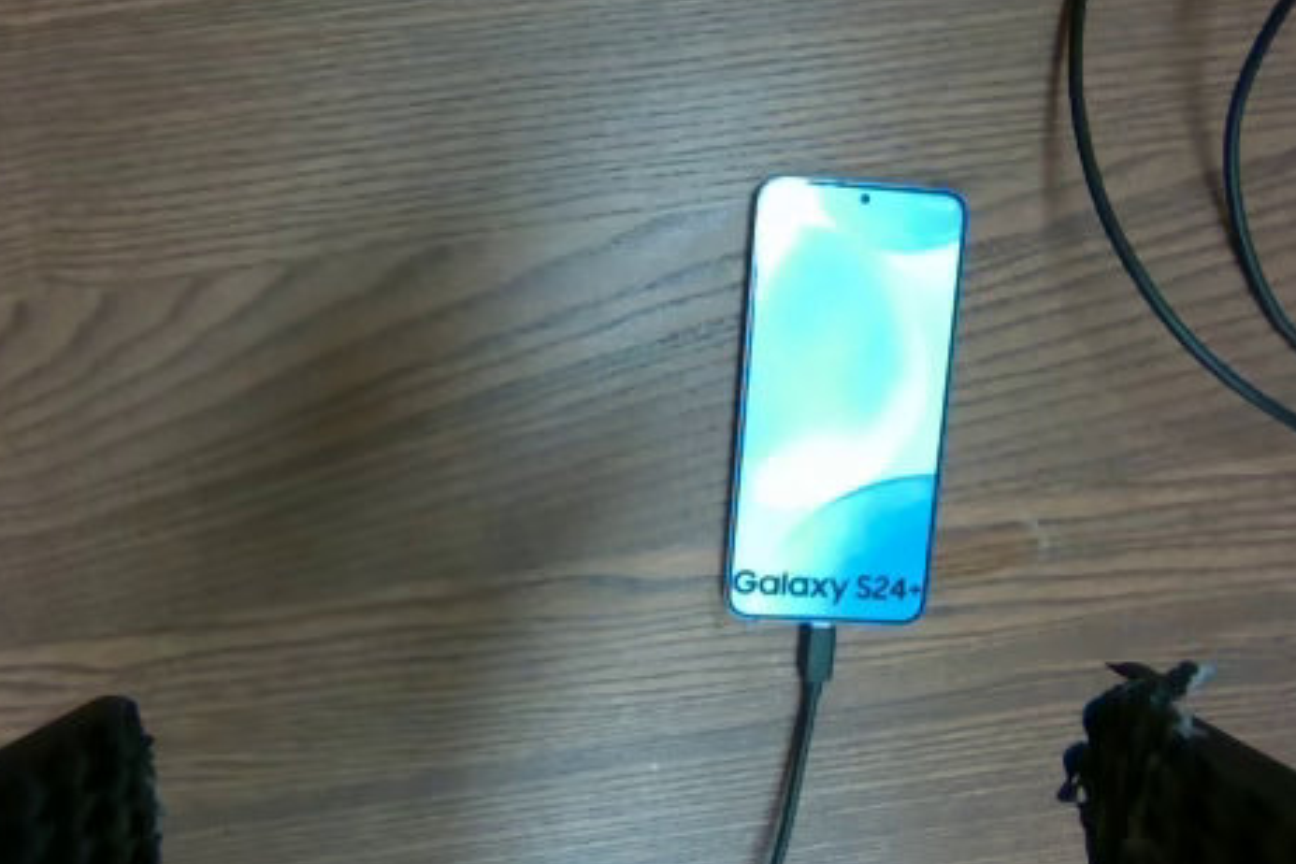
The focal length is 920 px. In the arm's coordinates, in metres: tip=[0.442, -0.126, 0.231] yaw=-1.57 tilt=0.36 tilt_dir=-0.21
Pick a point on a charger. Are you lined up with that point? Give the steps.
Charger: at (806, 719)
Spot straight below the gripper: (535, 453)
Gap right in the image ~ 0.103 m
Gap up in the image ~ -0.102 m
Image right, in the arm's axes = (cos(yaw), sin(yaw)) = (cos(-1.57), sin(-1.57)) = (0.001, -1.000)
Image up, in the arm's axes = (-sin(yaw), cos(yaw)) = (1.000, 0.001)
Move = gap right * image right + gap up * image up = 0.103 * (0.001, -1.000) + (-0.102) * (1.000, 0.001) = (-0.102, -0.103) m
Goal = tip + move = (0.442, -0.126) + (-0.102, -0.103) = (0.340, -0.229) m
Length of the move = sqrt((-0.102)**2 + (-0.103)**2) = 0.145 m
Lined up (within 0.02 m)? 0.145 >= 0.02, so no
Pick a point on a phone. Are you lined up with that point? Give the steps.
Phone: at (848, 396)
Spot straight below the gripper: (535, 453)
Gap right in the image ~ 0.112 m
Gap up in the image ~ 0.021 m
Image right, in the arm's axes = (cos(yaw), sin(yaw)) = (cos(-1.57), sin(-1.57)) = (0.001, -1.000)
Image up, in the arm's axes = (-sin(yaw), cos(yaw)) = (1.000, 0.001)
Move = gap right * image right + gap up * image up = 0.112 * (0.001, -1.000) + 0.021 * (1.000, 0.001) = (0.021, -0.112) m
Goal = tip + move = (0.442, -0.126) + (0.021, -0.112) = (0.463, -0.238) m
Length of the move = sqrt(0.021**2 + (-0.112)**2) = 0.114 m
Lined up (within 0.02 m)? 0.114 >= 0.02, so no
